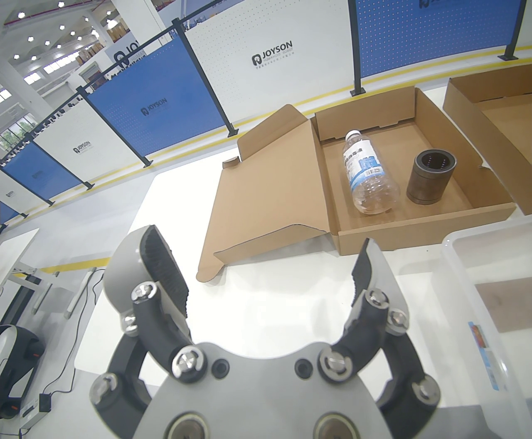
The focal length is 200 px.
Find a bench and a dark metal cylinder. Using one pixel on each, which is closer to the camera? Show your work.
Bench: pixel (291, 282), depth ≈ 32.0 cm
Dark metal cylinder: pixel (430, 176), depth ≈ 26.4 cm
Depths: 26.4 < 32.0
Closer: dark metal cylinder
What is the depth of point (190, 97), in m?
2.239
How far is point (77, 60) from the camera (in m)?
2.941
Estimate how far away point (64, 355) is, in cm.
155.1
